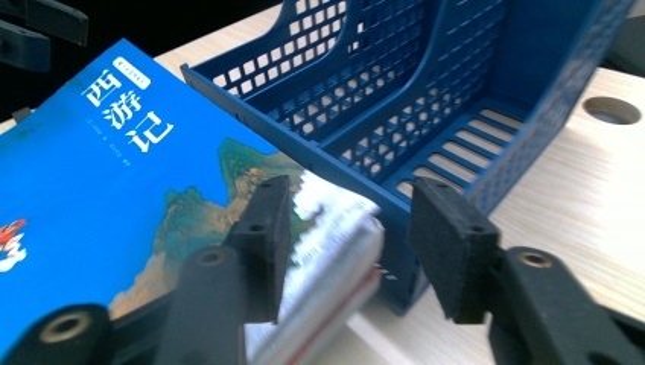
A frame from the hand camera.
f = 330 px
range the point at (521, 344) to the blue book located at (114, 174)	20 centimetres
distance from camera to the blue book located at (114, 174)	18 centimetres
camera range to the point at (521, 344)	6 centimetres
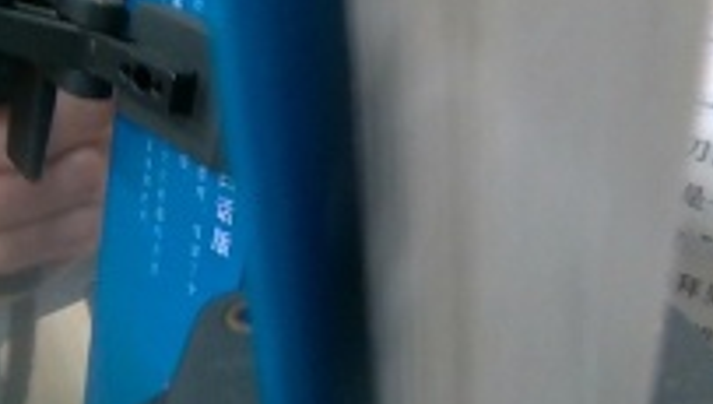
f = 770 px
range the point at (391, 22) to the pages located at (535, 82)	1 centimetre
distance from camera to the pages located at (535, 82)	5 centimetres
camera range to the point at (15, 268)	21 centimetres
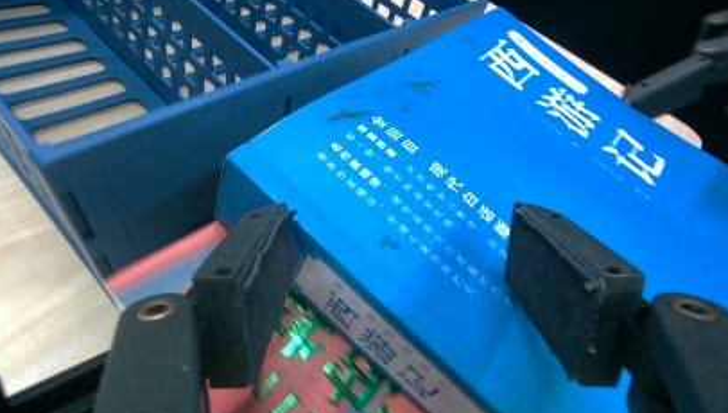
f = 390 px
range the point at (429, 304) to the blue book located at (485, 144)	7 centimetres
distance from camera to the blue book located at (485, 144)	14 centimetres
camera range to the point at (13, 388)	14 centimetres
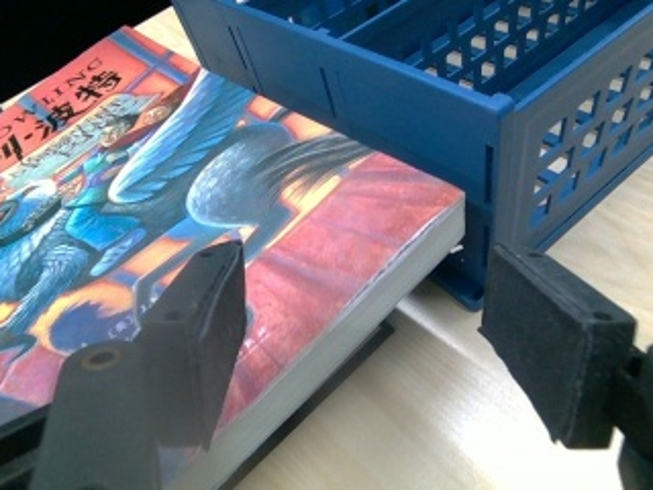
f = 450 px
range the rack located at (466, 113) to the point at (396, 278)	5 centimetres
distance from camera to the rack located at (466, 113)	13 centimetres
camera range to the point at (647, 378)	6 centimetres
